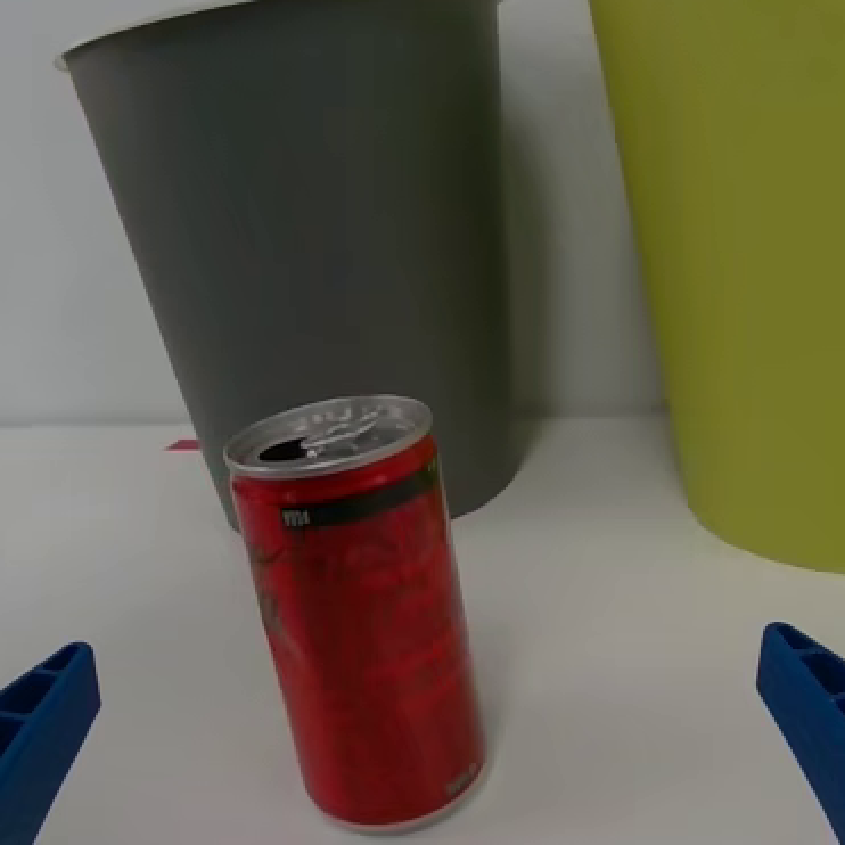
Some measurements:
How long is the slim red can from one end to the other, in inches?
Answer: approx. 4.4 inches
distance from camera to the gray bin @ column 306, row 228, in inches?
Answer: approx. 13.9 inches
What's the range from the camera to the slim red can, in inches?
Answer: approx. 8.2 inches
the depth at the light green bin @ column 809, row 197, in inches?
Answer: approx. 10.6 inches
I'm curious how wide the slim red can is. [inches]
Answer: approx. 2.0 inches
